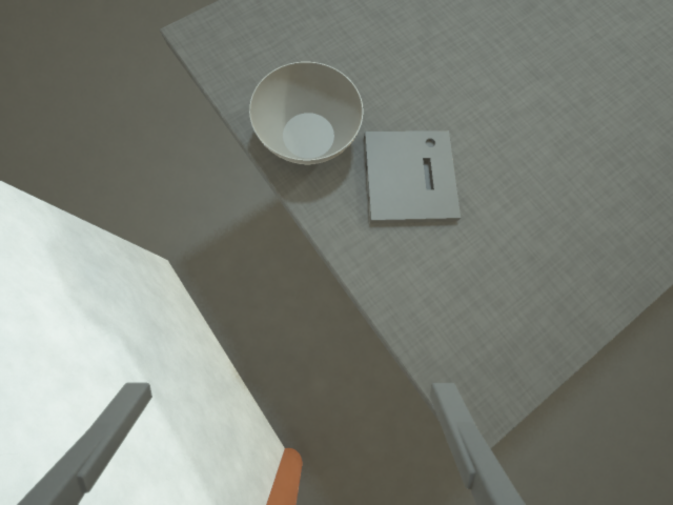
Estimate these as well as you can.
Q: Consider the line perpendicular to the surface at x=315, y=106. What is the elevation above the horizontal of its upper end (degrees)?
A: 43°.
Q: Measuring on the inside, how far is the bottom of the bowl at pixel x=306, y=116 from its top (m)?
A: 0.055 meters.
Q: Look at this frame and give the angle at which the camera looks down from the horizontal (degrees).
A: 76°.
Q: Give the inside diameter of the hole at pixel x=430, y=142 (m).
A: 0.014 meters.
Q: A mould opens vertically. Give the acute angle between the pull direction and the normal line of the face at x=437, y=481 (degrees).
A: 0°.
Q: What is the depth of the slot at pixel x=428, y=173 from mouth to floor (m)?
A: 0.011 meters.
